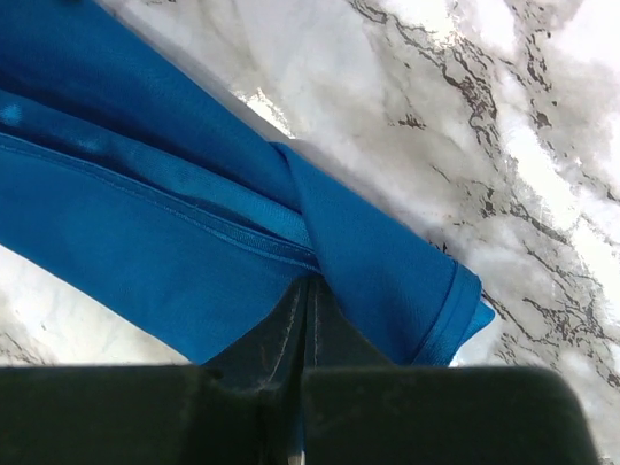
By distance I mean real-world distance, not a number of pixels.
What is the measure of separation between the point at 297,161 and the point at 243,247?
0.111ft

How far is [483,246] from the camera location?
0.14 meters

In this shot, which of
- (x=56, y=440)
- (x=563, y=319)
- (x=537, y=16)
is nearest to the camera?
(x=56, y=440)

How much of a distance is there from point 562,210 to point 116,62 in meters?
0.14

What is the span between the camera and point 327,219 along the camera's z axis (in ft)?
0.45

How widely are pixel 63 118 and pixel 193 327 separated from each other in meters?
0.08

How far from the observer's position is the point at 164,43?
0.480ft

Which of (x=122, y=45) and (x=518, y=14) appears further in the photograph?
(x=122, y=45)

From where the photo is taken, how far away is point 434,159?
0.439 ft

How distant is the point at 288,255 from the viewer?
0.483ft

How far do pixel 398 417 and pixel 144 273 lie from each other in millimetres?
148

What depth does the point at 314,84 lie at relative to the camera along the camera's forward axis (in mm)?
137

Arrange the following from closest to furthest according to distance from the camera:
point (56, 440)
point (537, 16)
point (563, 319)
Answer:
point (56, 440) < point (537, 16) < point (563, 319)

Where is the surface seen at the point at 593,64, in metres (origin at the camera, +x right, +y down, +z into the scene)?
(0.075, -0.045, 0.115)

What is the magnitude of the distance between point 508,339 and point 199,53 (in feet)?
0.45

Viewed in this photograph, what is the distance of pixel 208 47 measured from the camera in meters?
0.14

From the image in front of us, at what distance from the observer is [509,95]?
123mm

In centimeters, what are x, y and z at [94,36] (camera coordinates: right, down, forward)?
(-6.9, -6.3, 14.6)

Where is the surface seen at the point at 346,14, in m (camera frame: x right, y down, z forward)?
(0.010, -0.063, 0.129)

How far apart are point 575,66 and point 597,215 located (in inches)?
1.67

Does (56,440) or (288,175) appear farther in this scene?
(288,175)

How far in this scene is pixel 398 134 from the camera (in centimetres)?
13.5
